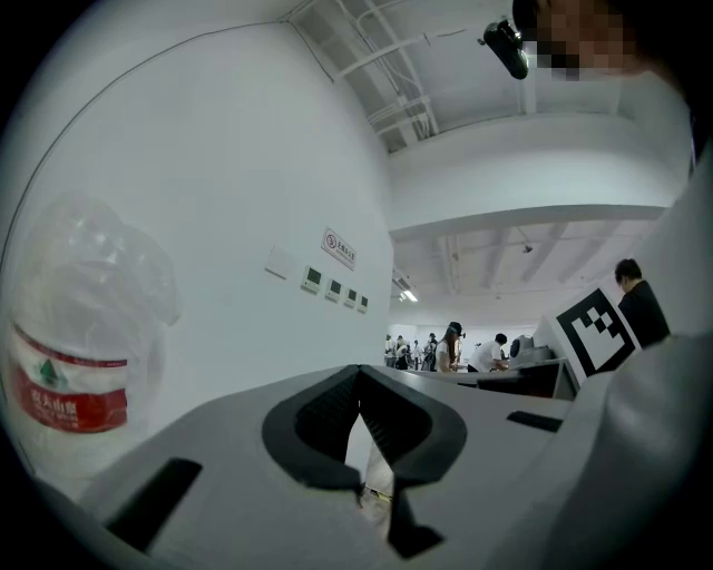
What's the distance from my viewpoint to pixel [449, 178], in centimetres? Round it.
Depth: 120 centimetres.
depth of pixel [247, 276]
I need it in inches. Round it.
That's 17 inches.
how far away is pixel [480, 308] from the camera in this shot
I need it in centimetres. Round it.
That's 401 centimetres.
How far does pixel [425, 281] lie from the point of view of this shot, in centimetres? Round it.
Depth: 454 centimetres.
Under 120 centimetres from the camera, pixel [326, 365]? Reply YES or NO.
YES
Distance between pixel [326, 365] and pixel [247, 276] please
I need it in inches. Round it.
About 19 inches.
